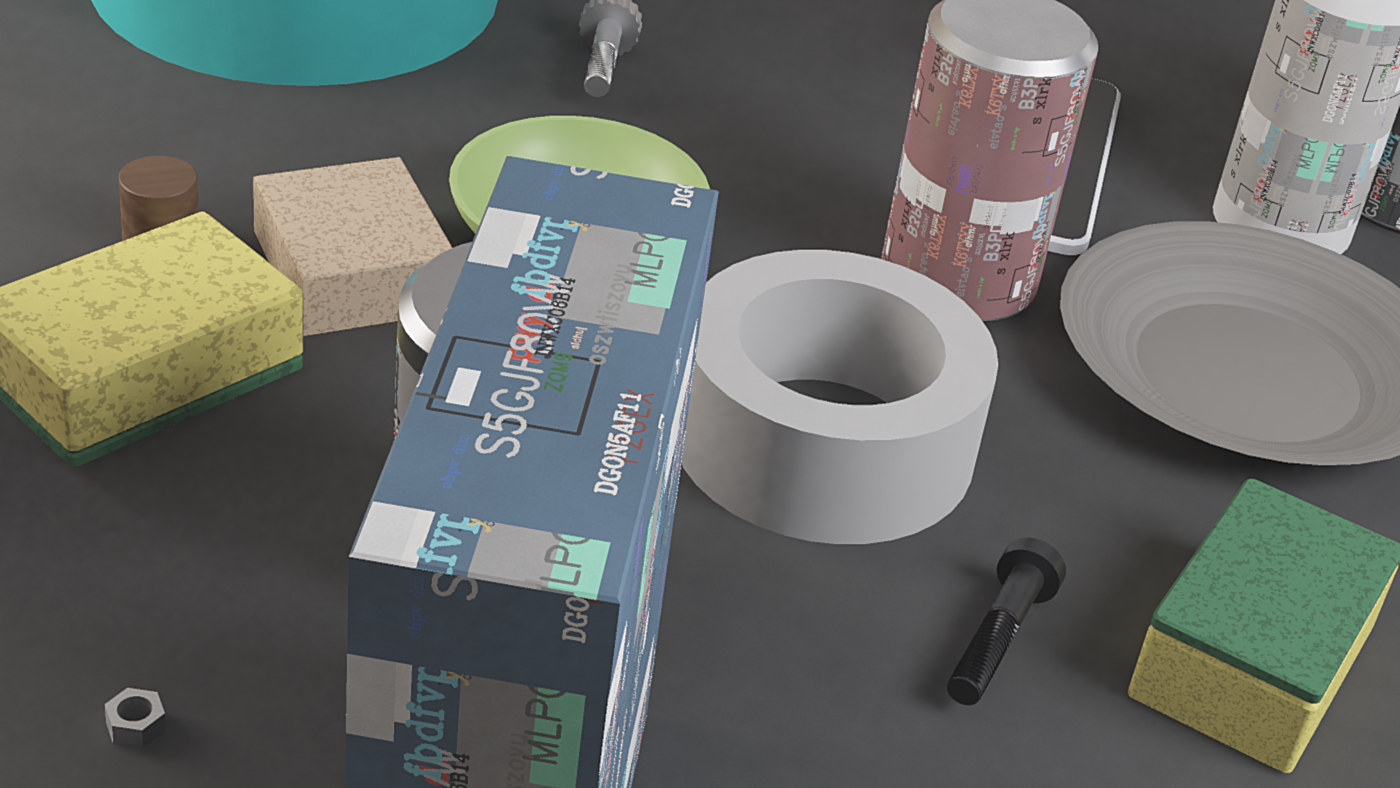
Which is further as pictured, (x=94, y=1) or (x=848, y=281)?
(x=94, y=1)

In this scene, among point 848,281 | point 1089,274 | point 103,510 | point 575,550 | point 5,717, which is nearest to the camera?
point 575,550

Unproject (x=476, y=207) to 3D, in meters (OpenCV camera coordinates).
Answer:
(-0.092, -0.076, 0.896)

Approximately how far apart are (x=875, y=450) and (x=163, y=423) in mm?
254

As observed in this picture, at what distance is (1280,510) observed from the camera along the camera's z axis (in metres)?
0.76

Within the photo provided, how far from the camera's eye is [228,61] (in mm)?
972

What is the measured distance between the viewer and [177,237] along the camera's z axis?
0.81 m

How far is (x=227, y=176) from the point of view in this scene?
3.006 ft

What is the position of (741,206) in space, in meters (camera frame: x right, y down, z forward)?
(0.018, -0.081, 0.942)

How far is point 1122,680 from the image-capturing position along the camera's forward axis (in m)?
0.74

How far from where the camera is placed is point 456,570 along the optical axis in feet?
1.48

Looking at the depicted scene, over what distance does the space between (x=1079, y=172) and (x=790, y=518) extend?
28.8 cm

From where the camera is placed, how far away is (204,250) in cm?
81.0

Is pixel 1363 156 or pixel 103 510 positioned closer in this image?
pixel 103 510

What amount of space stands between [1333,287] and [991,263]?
157mm

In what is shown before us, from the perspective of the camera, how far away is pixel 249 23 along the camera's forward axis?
37.73 inches

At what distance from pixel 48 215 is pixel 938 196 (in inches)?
14.04
